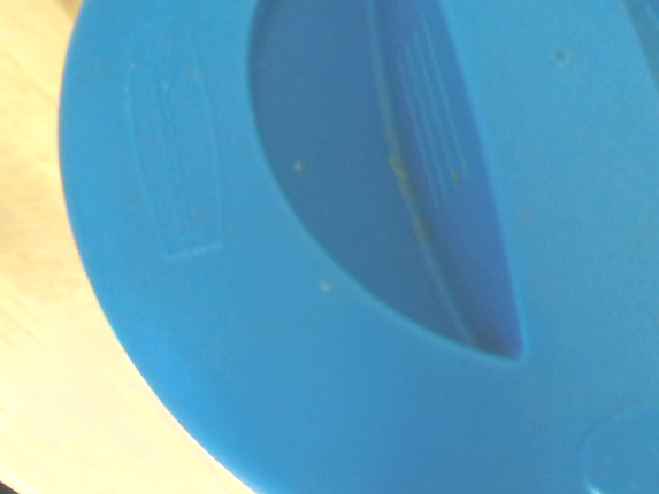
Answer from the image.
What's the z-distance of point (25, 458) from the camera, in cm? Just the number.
43.6
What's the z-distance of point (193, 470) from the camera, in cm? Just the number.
47.5
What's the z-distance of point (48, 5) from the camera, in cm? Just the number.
31.2
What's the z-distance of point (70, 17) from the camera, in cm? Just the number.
31.7
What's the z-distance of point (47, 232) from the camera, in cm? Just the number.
36.5
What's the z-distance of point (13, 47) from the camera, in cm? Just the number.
31.6
